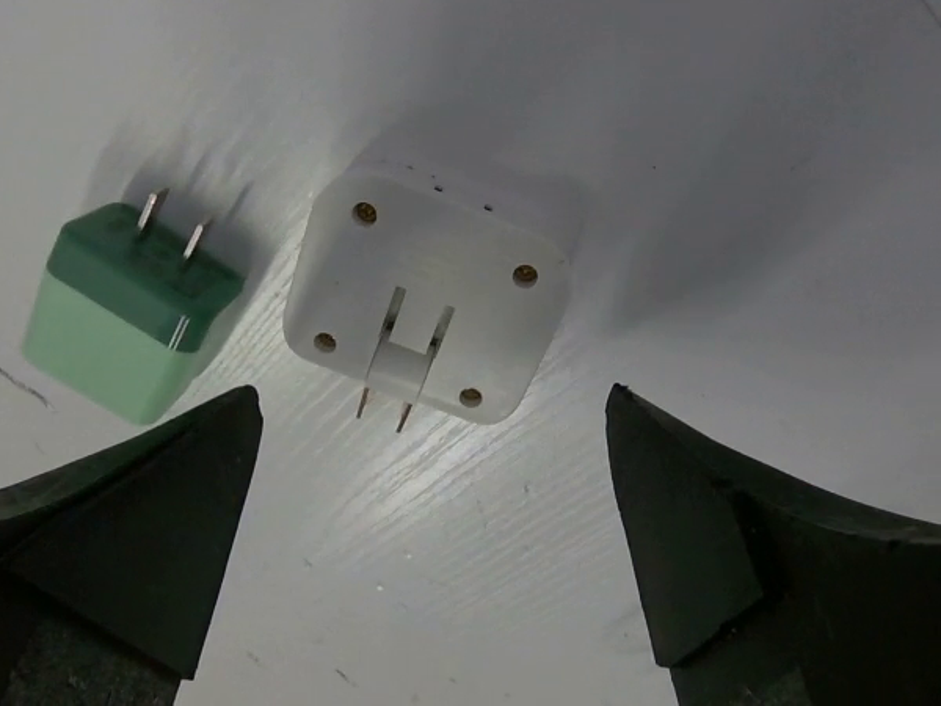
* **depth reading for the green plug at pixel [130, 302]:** 15 centimeters
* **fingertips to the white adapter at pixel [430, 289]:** 3 centimeters
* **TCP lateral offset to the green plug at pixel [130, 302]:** 7 centimeters left
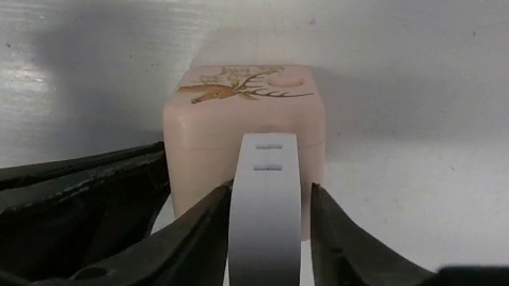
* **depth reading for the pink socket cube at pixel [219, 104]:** 14 centimeters
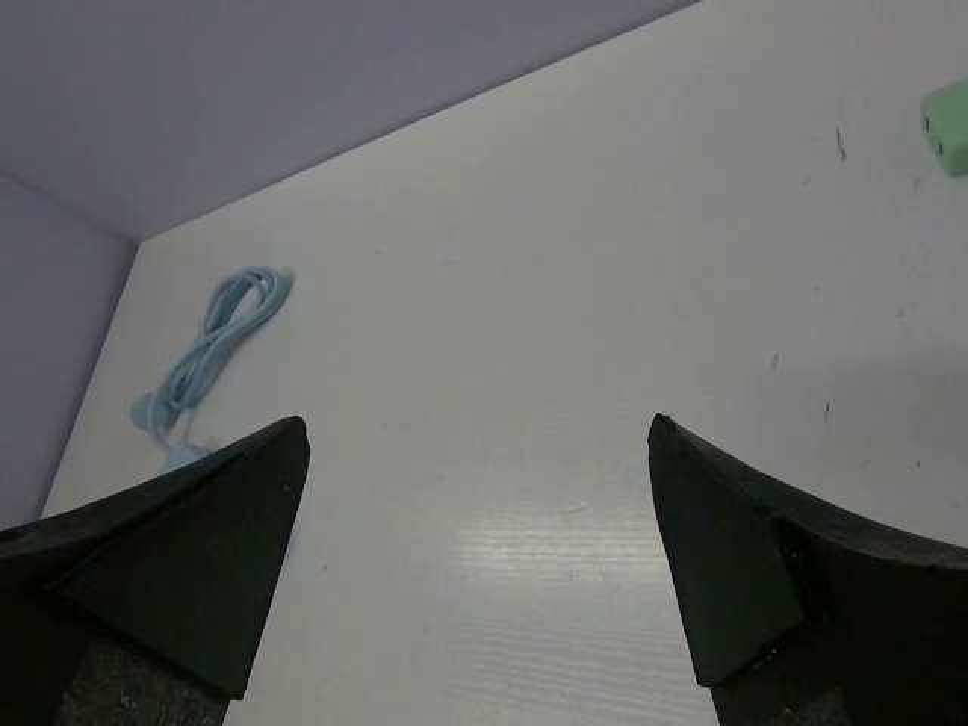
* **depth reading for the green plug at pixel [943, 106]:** 29 centimeters
